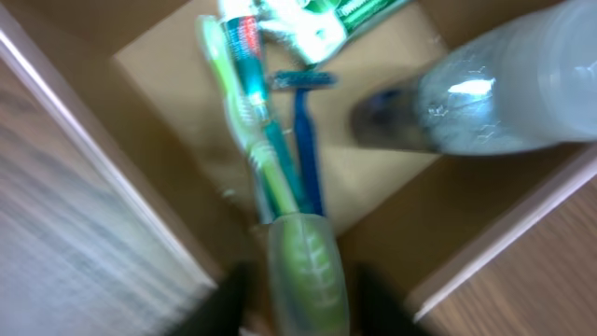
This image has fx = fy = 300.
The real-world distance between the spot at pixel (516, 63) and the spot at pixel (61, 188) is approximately 245 mm.
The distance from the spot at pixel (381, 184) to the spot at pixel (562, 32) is 136 mm.
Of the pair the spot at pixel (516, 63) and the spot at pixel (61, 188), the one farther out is the spot at pixel (61, 188).
